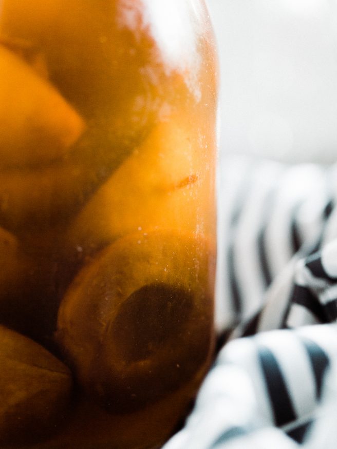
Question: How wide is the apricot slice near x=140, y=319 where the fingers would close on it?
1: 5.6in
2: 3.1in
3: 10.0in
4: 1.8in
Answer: 4

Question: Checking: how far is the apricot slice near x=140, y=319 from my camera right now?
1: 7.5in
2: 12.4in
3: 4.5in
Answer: 1

